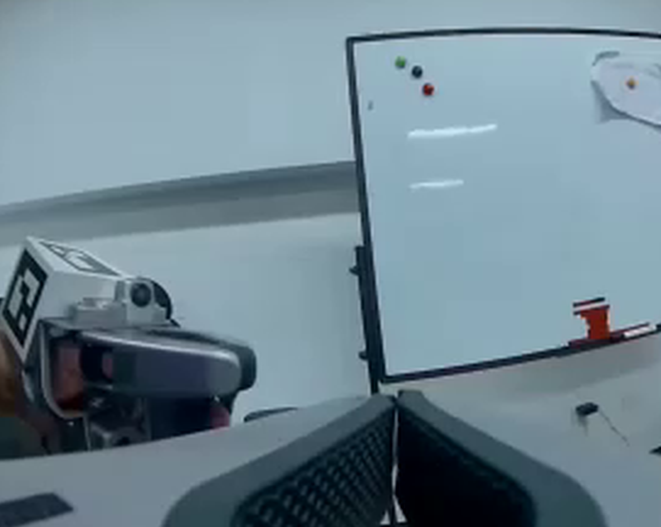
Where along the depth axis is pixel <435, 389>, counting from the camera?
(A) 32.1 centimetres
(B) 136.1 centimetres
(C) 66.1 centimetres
(B) 136.1 centimetres
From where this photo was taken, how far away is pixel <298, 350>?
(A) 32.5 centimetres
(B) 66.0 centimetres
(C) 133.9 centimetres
(C) 133.9 centimetres
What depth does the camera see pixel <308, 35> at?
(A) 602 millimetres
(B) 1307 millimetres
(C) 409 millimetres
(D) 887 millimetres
(B) 1307 millimetres
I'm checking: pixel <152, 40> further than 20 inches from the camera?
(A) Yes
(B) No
(A) Yes
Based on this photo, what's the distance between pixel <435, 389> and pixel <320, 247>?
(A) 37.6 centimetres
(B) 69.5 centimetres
(B) 69.5 centimetres
